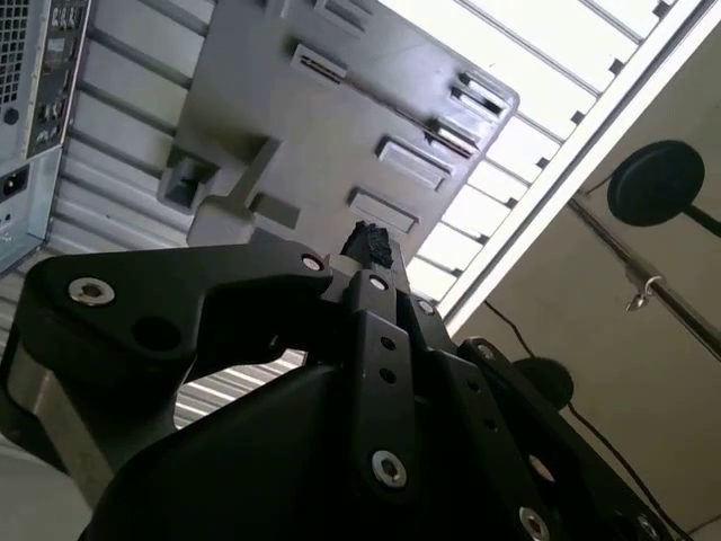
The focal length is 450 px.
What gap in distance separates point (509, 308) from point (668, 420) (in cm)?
90.9

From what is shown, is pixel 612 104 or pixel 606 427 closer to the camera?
pixel 612 104

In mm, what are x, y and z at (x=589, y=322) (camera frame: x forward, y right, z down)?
(1449, 754, 174)

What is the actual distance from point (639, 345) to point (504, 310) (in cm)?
51.4

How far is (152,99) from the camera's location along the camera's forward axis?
1.085 feet

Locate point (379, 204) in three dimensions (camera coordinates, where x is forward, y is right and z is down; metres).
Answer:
(0.359, 0.016, -0.052)

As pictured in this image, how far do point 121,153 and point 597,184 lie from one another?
3.802 ft

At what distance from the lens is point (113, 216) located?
1.253 ft

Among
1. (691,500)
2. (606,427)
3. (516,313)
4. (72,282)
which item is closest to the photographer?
(72,282)

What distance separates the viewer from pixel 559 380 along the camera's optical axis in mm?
1588

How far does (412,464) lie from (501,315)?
56.50 inches

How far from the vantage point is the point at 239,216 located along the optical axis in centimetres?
22.9

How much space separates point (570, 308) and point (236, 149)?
4.379ft

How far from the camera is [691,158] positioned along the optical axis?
111.1 cm

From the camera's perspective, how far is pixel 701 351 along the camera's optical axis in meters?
1.518

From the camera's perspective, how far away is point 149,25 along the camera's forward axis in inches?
12.00

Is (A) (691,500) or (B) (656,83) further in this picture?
(A) (691,500)

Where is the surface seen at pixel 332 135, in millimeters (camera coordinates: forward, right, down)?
(337, -20, -101)

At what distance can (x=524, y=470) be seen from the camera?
7.4cm

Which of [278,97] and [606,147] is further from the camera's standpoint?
[606,147]

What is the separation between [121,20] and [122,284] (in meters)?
0.314

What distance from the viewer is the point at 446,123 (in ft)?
1.075

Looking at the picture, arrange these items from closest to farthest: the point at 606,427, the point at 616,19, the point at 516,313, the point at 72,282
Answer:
the point at 72,282
the point at 616,19
the point at 516,313
the point at 606,427
